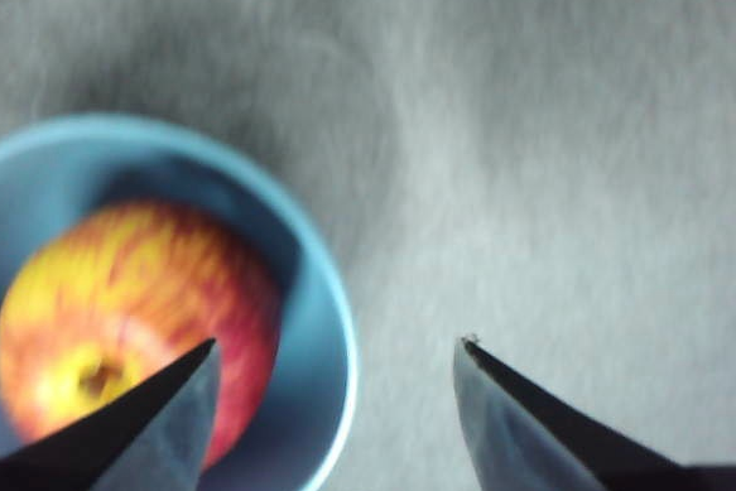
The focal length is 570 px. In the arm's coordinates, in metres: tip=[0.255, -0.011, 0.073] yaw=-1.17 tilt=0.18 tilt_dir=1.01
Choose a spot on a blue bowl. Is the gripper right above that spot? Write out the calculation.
Blue bowl: at (307, 245)
Going straight down, the gripper lands at: (353, 306)
Gap right in the image ~ -0.013 m
Gap up in the image ~ 0.018 m
Image right, in the arm's axes = (cos(yaw), sin(yaw)) = (cos(-1.17), sin(-1.17)) = (0.390, -0.921)
Image up, in the arm's axes = (-sin(yaw), cos(yaw)) = (0.921, 0.390)
Move = gap right * image right + gap up * image up = -0.013 * (0.390, -0.921) + 0.018 * (0.921, 0.390) = (0.012, 0.019) m
Target = tip + move = (0.255, -0.011) + (0.012, 0.019) = (0.267, 0.008) m
Distance to move = sqrt(0.012**2 + 0.019**2) = 0.022 m
Lined up (within 0.02 m)? 0.022 >= 0.02, so no
